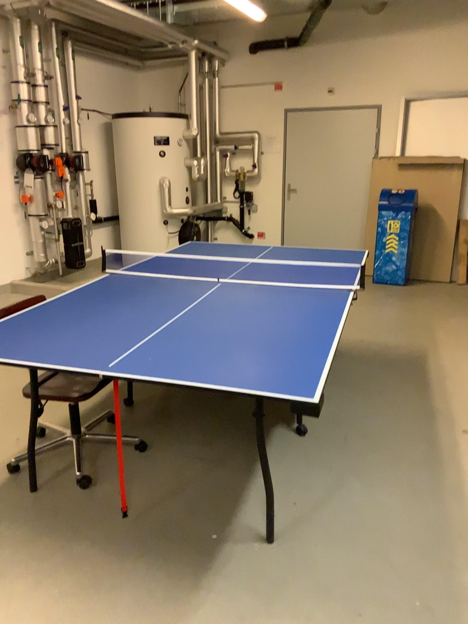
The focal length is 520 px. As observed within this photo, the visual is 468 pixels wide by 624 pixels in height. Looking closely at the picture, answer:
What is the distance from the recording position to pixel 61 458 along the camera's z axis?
8.71 ft

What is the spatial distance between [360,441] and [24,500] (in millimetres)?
1678

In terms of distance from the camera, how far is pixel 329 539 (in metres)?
2.06

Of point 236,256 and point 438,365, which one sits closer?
point 236,256

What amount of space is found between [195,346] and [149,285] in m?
1.00

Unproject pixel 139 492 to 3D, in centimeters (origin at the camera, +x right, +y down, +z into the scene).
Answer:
(-43, 85, 234)

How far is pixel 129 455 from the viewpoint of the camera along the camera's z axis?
8.53 feet

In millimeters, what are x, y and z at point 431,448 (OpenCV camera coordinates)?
(1026, 741, 2678)

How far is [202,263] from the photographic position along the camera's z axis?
3.11m

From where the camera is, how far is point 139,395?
329 centimetres

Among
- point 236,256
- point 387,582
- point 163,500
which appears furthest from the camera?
point 236,256

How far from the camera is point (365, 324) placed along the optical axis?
15.1 feet

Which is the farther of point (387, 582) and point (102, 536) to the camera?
point (102, 536)

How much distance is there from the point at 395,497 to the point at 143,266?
190 cm

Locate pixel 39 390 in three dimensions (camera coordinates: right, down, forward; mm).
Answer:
(-928, 406, 2477)

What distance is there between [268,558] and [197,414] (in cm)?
120

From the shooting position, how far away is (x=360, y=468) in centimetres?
251

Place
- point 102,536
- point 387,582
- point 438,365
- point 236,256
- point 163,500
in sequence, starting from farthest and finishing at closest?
point 438,365 > point 236,256 > point 163,500 > point 102,536 > point 387,582

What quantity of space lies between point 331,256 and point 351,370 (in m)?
0.82

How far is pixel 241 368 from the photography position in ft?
5.94

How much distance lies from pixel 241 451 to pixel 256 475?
0.74ft

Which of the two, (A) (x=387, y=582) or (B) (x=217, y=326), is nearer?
(A) (x=387, y=582)

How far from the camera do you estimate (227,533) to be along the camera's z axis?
6.86ft
